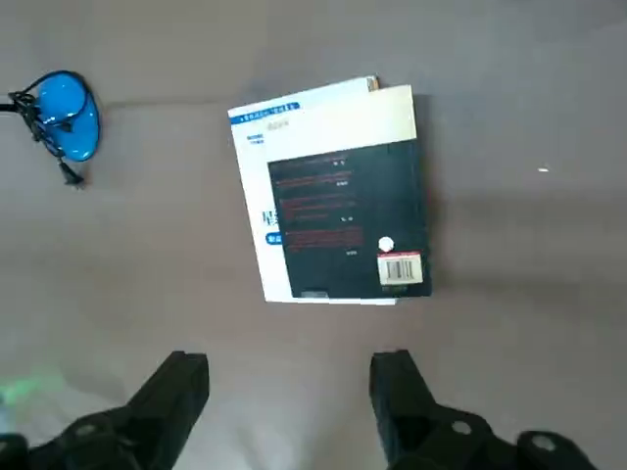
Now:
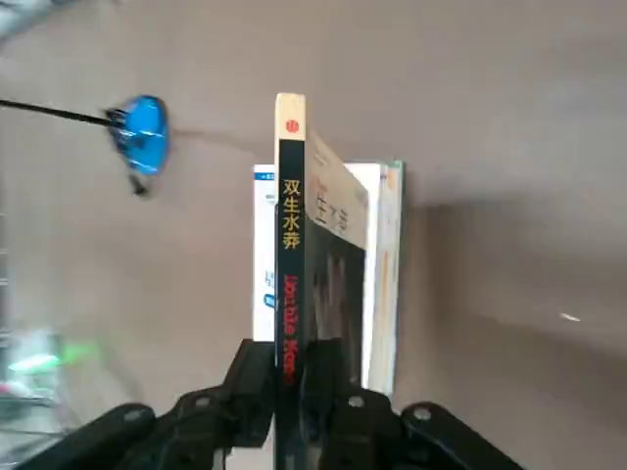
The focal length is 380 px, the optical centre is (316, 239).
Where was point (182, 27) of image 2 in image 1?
out of view
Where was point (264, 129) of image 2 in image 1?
[219, 78]
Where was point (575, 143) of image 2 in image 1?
[521, 27]
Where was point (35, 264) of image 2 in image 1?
out of view
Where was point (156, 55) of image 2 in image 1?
[57, 23]
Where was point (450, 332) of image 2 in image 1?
[446, 215]
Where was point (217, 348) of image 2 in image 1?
[212, 313]
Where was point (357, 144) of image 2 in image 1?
[325, 70]
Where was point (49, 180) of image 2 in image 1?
out of view
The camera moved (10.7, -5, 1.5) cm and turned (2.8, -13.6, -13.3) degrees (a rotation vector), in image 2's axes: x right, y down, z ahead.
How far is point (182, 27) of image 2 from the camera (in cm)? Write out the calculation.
Match in image 1: out of view, so can't triangulate
Estimated depth ≈ 58.2 cm
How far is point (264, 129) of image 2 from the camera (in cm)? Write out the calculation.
Match in image 1: (219, 78)
Lens distortion: small
Corrected for the turn = (219, 78) rotated by (-2.8, 13.6, 13.3) degrees = (347, 95)
Disparity in x = 347 - 264 = 83 px
Pixels from centre = 347 - 316 = 31 px
Depth = (focal length · move right - pixels from centre · move ahead) / disparity = (380 · 10.7 - 31 · 1.5) / 83 = (4066 - 46.5) / 83 = 4019.5 / 83 = 48.4 cm
